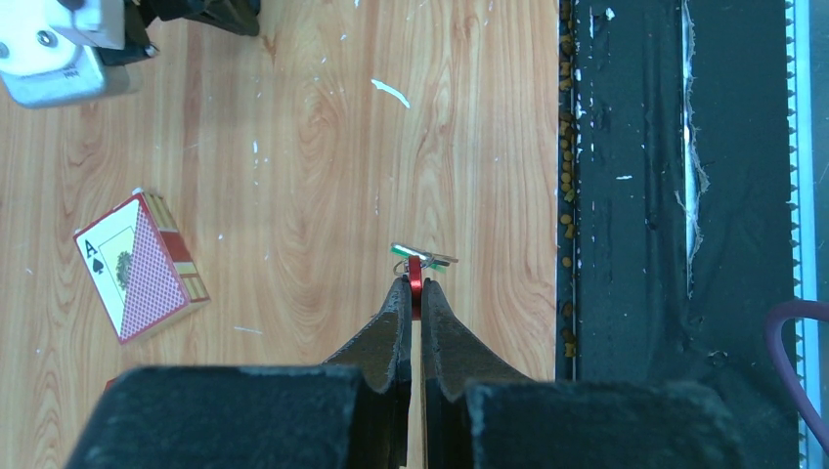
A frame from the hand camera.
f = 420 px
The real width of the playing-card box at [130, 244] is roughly 2.7 inches.
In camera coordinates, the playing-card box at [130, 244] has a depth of 11.7 inches.
